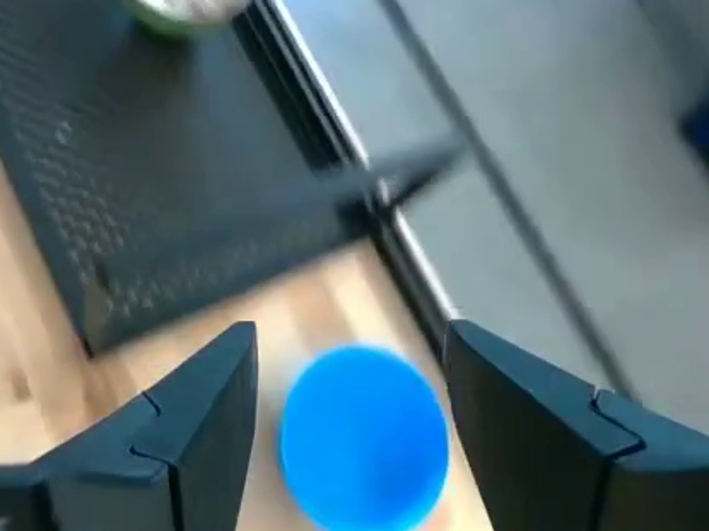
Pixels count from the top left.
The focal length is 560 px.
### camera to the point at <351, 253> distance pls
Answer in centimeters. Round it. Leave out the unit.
45

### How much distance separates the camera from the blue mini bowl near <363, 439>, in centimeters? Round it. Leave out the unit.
40

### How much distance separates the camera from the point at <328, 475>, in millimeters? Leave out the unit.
382

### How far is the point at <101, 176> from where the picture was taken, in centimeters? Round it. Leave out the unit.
38

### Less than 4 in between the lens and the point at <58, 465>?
yep

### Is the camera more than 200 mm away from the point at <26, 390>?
yep

